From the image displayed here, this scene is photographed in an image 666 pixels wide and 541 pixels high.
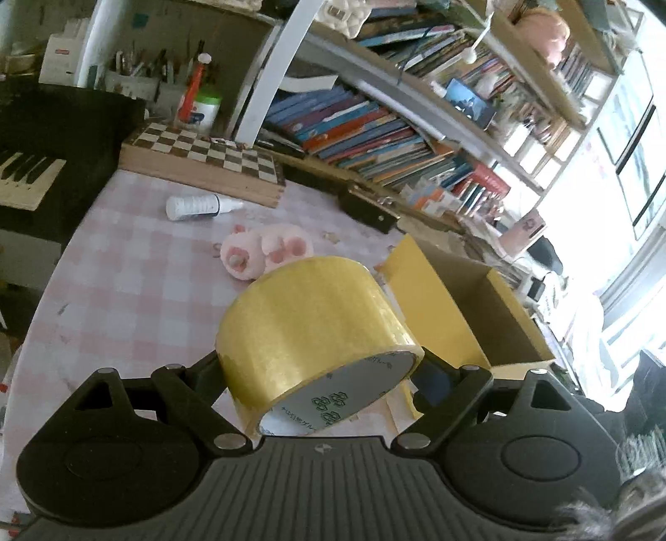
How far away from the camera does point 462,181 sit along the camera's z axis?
87.6 centimetres

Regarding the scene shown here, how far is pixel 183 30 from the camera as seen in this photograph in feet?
1.789

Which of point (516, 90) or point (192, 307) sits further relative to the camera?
point (516, 90)

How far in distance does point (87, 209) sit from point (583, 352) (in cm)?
296.4

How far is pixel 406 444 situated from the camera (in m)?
0.059

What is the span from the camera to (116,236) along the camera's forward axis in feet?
0.998

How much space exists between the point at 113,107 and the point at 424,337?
629 millimetres

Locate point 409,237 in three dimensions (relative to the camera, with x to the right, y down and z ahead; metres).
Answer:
(0.101, -0.044, 0.403)

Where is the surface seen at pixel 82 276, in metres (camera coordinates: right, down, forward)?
(-0.253, 0.005, 0.242)

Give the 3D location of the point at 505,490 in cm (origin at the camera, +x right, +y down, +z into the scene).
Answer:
(3.2, 4.0, 4.0)

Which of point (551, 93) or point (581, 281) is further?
point (581, 281)

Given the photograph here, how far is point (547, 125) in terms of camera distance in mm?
710

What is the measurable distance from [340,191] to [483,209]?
0.532 metres

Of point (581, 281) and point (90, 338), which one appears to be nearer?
point (90, 338)

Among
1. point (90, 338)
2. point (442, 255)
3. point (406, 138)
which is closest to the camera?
point (90, 338)

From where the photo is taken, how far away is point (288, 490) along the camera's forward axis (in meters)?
0.045

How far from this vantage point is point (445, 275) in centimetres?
49.0

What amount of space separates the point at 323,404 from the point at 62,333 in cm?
23.9

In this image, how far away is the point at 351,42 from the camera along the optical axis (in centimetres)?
48.9

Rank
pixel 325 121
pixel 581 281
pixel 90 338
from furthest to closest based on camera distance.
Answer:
pixel 581 281
pixel 325 121
pixel 90 338

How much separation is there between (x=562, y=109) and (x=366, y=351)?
112.2 centimetres

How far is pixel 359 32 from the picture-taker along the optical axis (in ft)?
1.684

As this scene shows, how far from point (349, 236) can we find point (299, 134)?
0.280 meters
